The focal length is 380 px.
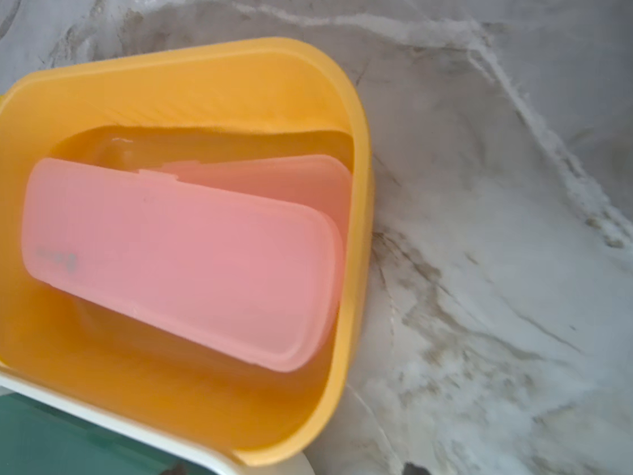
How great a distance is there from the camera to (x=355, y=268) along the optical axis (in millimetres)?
137

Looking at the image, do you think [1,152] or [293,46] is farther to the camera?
[1,152]

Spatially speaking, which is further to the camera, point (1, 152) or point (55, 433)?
point (1, 152)

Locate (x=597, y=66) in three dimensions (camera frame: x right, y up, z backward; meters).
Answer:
(0.120, 0.067, -0.177)

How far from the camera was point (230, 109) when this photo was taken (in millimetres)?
204

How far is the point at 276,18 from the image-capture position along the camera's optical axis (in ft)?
0.776

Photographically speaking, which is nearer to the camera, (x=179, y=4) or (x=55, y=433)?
(x=55, y=433)

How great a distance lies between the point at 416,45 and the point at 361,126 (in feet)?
0.294

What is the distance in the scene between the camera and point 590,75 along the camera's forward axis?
17.7 cm

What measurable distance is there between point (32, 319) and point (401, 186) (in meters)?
0.245

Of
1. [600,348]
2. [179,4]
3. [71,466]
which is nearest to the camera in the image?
[600,348]

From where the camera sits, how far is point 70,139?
25.4cm

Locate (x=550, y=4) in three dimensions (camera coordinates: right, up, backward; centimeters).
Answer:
(10.4, 9.6, -18.6)

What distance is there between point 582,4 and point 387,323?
0.516 feet

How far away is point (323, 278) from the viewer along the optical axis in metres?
0.169

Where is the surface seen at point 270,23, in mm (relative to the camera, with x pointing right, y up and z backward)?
(-28, 118, -238)

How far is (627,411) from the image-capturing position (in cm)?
15.9

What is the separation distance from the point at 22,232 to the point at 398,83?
24.6 centimetres

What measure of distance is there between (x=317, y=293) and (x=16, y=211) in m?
0.210

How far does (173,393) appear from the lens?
191 millimetres

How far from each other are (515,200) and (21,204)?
0.949ft

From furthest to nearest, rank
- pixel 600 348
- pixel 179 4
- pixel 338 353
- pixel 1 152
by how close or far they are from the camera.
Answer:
pixel 179 4, pixel 1 152, pixel 600 348, pixel 338 353

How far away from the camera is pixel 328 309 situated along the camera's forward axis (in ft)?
0.553
